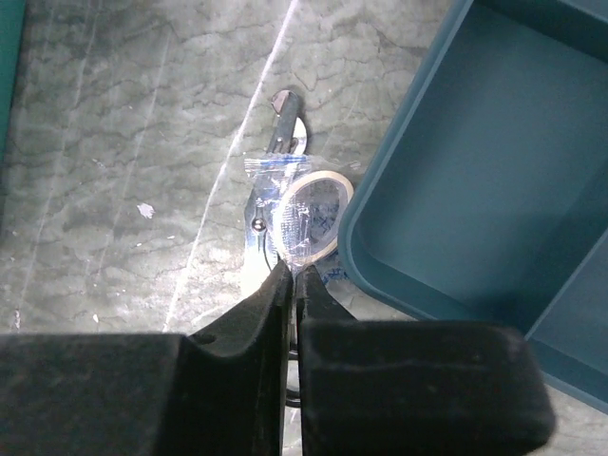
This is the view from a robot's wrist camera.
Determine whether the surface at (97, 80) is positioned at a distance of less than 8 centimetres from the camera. No
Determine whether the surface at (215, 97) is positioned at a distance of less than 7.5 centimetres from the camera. No
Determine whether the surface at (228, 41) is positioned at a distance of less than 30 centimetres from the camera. Yes
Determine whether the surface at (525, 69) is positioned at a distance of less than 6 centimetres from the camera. No
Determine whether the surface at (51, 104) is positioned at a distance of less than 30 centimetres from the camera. Yes
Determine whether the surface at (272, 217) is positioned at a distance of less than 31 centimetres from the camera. Yes
